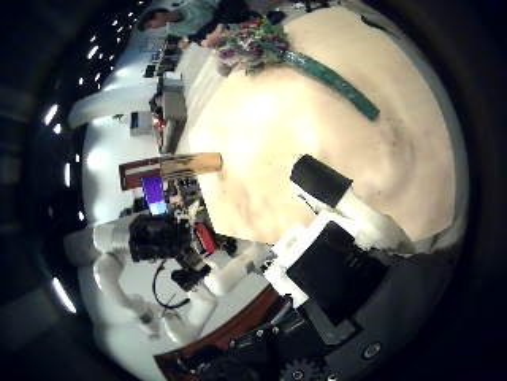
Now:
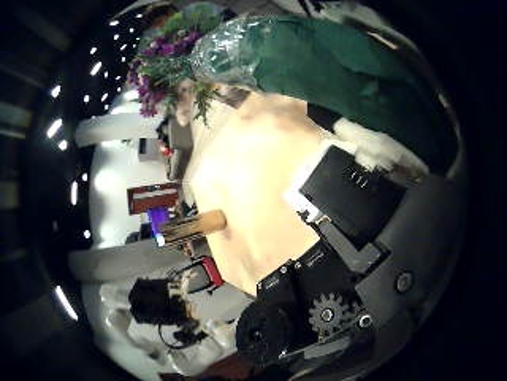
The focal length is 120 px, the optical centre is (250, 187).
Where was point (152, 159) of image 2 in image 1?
[144, 133]
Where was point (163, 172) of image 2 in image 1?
[155, 146]
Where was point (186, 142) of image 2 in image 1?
[178, 113]
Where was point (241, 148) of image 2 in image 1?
[240, 92]
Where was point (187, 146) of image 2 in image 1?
[180, 118]
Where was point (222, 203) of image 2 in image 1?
[219, 147]
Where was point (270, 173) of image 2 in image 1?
[265, 105]
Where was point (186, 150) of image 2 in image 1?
[179, 121]
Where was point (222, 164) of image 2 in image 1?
[221, 110]
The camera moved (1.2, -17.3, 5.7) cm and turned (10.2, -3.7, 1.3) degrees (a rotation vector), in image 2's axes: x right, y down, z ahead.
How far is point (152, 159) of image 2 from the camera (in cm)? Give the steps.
In image 1: (144, 133)
Lens distortion: too large to triangulate
Depth ≈ 321.6 cm
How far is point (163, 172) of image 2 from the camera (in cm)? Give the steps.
In image 1: (155, 146)
Lens distortion: too large to triangulate
Depth ≈ 347.6 cm
